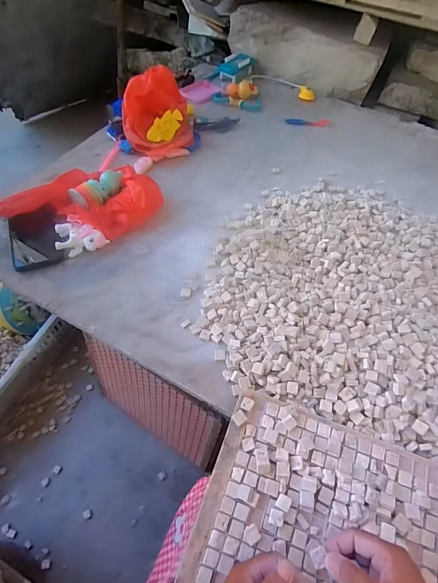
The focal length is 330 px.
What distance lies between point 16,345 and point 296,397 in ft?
2.599

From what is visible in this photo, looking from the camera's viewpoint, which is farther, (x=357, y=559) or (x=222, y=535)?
(x=222, y=535)

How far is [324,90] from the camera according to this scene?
3.306 feet

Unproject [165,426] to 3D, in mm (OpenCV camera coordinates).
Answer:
(-131, 328, 797)

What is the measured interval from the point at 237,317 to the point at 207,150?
0.473 metres

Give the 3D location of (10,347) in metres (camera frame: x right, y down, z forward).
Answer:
(-0.560, 0.149, 0.880)

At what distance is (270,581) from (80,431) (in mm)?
716

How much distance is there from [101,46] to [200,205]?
1093 mm

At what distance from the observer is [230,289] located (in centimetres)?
55.5

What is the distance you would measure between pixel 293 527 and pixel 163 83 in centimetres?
84.4

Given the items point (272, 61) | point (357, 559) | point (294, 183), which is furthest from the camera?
point (272, 61)

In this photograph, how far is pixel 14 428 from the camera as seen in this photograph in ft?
2.851

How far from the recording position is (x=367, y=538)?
31.3cm

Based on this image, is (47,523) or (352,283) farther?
(47,523)

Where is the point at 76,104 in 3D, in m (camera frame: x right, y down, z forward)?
(-0.651, -0.855, 1.511)

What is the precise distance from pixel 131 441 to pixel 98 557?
0.790ft

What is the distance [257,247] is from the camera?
0.596 meters

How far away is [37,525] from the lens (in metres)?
0.757

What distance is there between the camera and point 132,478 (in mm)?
821

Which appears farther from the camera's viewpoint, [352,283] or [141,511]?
[141,511]

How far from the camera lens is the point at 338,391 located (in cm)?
45.0

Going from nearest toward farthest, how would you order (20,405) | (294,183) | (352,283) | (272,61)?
(352,283) → (294,183) → (20,405) → (272,61)

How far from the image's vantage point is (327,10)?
96.4cm
